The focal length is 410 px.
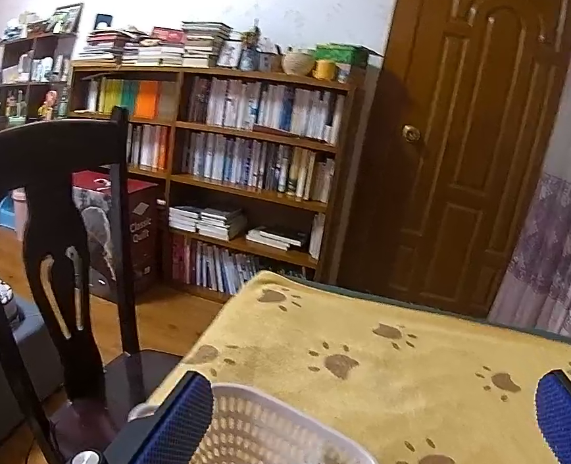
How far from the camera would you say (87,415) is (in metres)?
0.678

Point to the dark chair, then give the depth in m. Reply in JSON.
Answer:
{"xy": [47, 239], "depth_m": 0.641}

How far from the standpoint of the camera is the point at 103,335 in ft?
5.311

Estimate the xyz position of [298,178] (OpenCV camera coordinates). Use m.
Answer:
(0.053, -0.236, 1.769)

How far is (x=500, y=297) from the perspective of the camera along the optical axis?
62.19 inches

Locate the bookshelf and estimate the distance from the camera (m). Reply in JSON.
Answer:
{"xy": [244, 160], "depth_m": 1.852}

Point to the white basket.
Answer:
(305, 459)

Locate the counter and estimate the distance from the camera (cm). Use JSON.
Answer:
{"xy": [441, 378], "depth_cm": 44.8}

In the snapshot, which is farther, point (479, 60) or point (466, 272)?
point (466, 272)

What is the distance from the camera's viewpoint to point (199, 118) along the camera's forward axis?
1.867 meters

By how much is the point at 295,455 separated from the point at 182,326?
159.9cm

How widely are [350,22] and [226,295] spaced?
1.444m

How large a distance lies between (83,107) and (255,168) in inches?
47.96

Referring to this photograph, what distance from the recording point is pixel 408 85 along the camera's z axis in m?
1.661

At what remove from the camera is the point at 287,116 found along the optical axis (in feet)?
5.652

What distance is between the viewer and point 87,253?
0.739 metres

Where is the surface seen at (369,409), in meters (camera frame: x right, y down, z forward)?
(0.083, 0.187, 0.391)

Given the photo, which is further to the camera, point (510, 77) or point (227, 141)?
point (227, 141)

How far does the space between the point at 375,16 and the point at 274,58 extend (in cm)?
49.5

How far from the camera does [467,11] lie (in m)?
1.482

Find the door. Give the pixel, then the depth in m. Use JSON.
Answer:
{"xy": [474, 114], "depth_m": 1.600}
